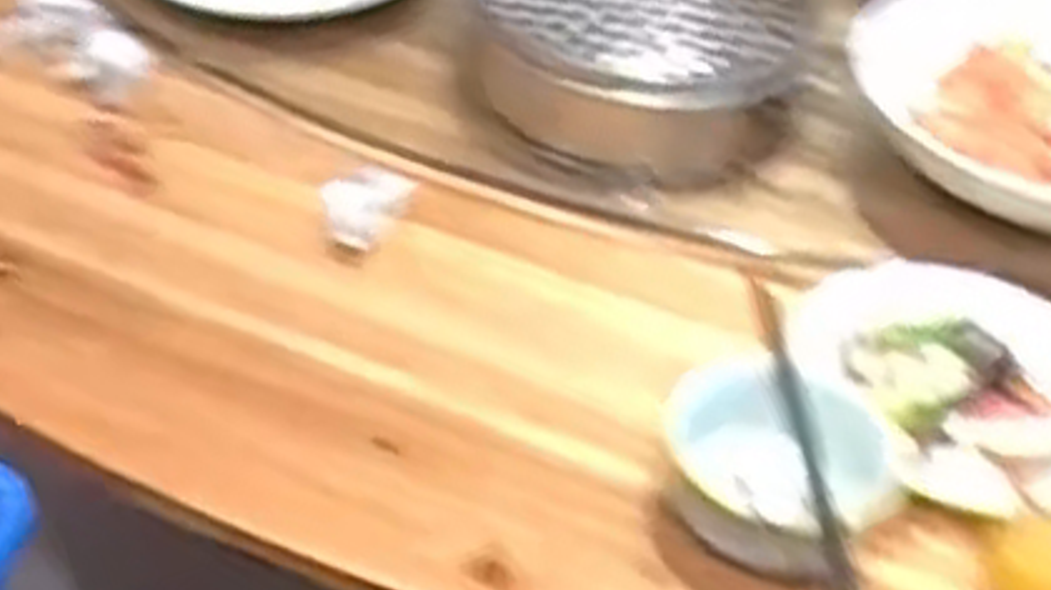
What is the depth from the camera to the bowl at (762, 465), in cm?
86.2
